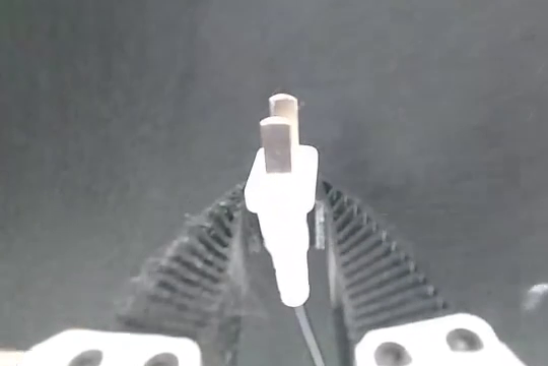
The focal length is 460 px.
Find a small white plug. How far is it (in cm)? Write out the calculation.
Position in the image: (280, 186)
Opposite edges: (245, 197), (314, 202)
Apparent size = sqrt((314 - 245)^2 + (202 - 197)^2) = 69 px
Actual size ≈ 1.8 cm
Distance = focal length * actual size / apparent size = 460 * 1.8 / 69 = 12.0 cm
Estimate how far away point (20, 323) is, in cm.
15.5
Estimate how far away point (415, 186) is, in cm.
16.8
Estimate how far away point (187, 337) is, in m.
0.078
